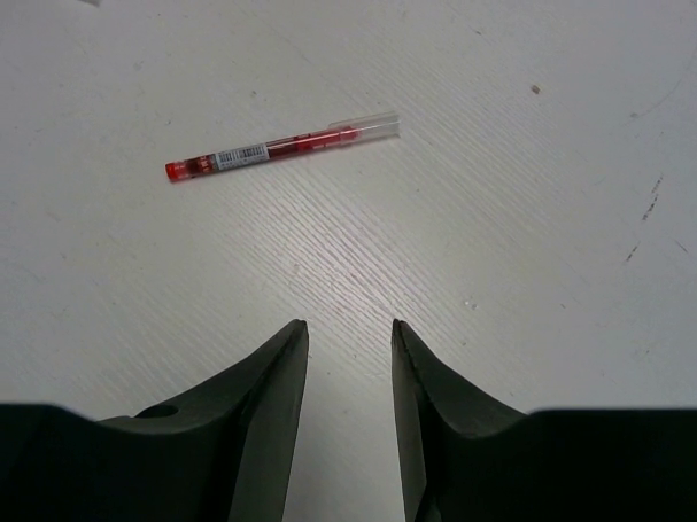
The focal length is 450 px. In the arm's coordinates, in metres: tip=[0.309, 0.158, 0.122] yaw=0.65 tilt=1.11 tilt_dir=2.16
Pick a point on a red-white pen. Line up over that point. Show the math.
Red-white pen: at (346, 132)
Where the gripper would land: (329, 352)
Gap right in the picture: about 0.005 m
Gap up in the picture: about 0.133 m
Picture right, in the arm's axes = (cos(yaw), sin(yaw)) = (cos(0.65), sin(0.65)) = (0.796, 0.605)
Picture up, in the arm's axes = (-sin(yaw), cos(yaw)) = (-0.605, 0.796)
Move = gap right * picture right + gap up * picture up = 0.005 * (0.796, 0.605) + 0.133 * (-0.605, 0.796) = (-0.076, 0.109) m
New position = tip + move = (0.309, 0.158) + (-0.076, 0.109) = (0.233, 0.267) m
Distance to move = sqrt((-0.076)^2 + 0.109^2) = 0.133 m
Lined up before the move (within 0.02 m)? 0.133 >= 0.02, so no
